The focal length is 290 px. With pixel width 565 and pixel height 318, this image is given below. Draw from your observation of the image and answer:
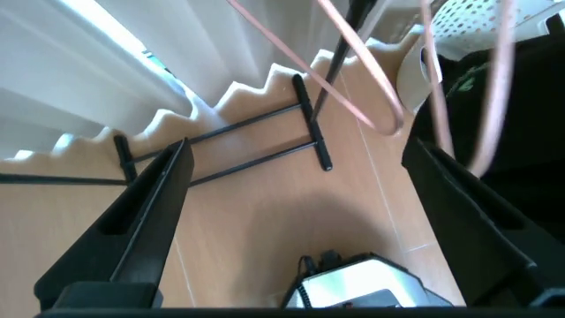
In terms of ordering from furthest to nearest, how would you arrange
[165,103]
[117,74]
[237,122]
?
[237,122], [165,103], [117,74]

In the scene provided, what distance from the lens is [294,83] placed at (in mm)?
1160

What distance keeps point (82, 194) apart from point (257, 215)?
2.328 ft

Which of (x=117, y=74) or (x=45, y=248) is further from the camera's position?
(x=45, y=248)

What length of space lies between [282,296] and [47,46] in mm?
1034

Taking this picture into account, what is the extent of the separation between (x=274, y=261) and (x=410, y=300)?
48.4 cm

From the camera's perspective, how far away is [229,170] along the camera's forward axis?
1135mm

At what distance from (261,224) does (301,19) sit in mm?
733

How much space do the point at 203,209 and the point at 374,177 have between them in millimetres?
685

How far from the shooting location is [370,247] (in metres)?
1.109

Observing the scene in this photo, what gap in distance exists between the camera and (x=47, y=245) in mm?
1135

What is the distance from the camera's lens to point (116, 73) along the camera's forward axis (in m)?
0.769

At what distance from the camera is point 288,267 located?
1.109 meters

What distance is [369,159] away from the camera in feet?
3.739

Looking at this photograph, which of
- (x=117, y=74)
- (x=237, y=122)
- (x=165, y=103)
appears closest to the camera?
(x=117, y=74)

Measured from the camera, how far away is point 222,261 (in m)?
1.116

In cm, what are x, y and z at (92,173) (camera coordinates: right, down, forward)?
(-75.6, 5.5, 116.1)

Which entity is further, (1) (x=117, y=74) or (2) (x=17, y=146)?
(2) (x=17, y=146)

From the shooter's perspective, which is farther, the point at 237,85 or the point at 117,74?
the point at 237,85

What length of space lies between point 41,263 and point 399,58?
5.387ft

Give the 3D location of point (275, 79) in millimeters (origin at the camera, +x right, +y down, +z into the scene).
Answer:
(-14, -326, 1180)

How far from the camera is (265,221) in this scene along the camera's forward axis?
112.8cm

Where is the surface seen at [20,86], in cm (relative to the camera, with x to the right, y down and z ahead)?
(-55.2, -15.8, 61.2)
